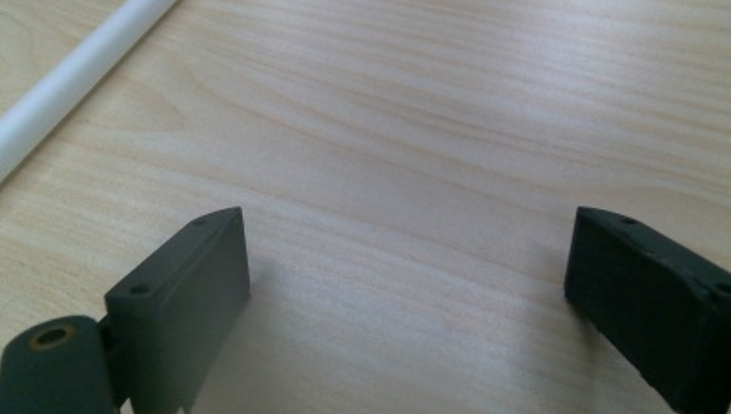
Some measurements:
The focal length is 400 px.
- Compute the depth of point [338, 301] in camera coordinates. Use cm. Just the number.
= 10.2
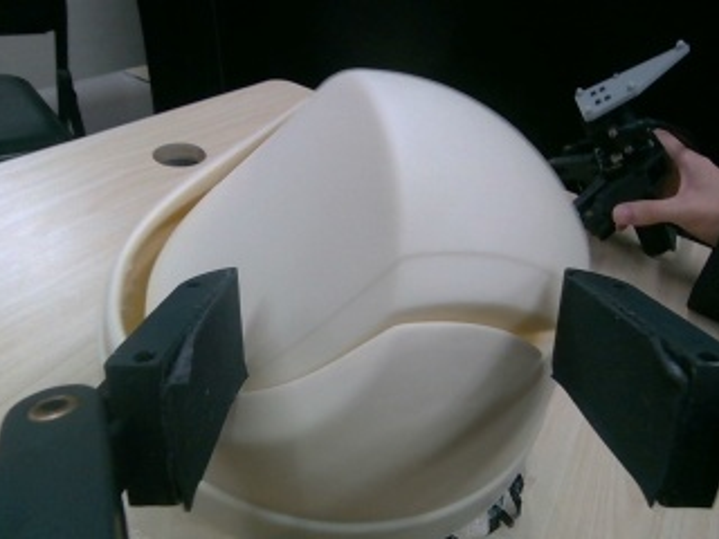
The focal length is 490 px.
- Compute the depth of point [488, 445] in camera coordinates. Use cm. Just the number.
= 11.2
